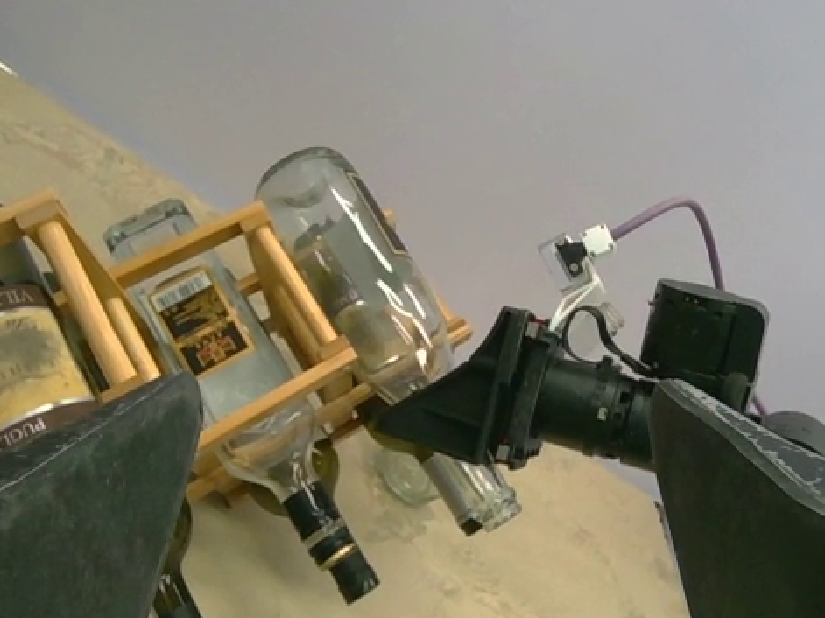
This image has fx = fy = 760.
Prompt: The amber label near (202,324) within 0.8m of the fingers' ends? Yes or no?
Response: Yes.

